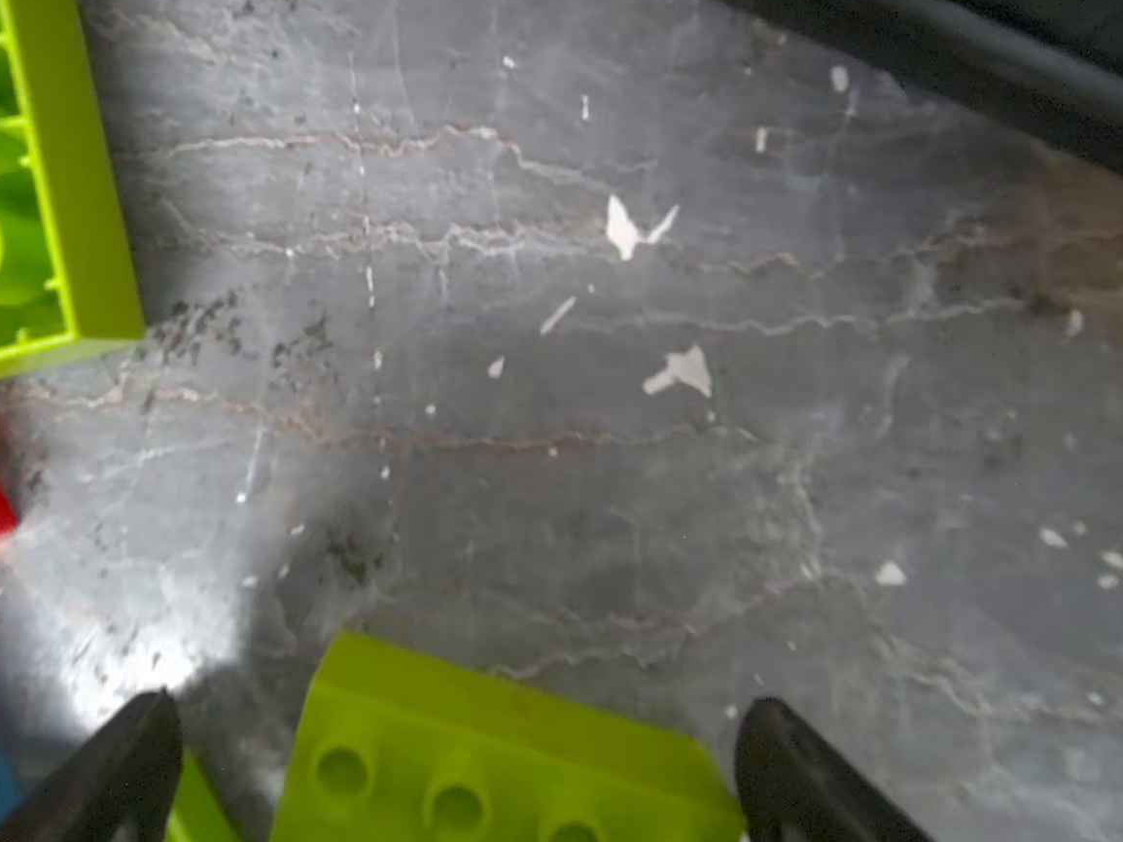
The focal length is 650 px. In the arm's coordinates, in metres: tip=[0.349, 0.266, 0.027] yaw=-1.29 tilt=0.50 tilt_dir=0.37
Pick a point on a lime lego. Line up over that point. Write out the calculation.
Lime lego: pixel (508, 801)
Where the gripper would land: (456, 725)
Error right in the picture ≈ 0.007 m
Error up in the picture ≈ -0.007 m
Picture right, in the arm's axes = (cos(yaw), sin(yaw)) = (cos(-1.29), sin(-1.29)) = (0.277, -0.961)
Picture up, in the arm's axes = (-sin(yaw), cos(yaw)) = (0.961, 0.277)
Move = error right * picture right + error up * picture up = 0.007 * (0.277, -0.961) + (-0.007) * (0.961, 0.277) = (-0.005, -0.009) m
Goal = tip + move = (0.349, 0.266) + (-0.005, -0.009) = (0.344, 0.257) m
Distance to move = sqrt((-0.005)^2 + (-0.009)^2) = 0.010 m
Lined up before the move (within 0.02 m)? 0.010 < 0.02, so yes
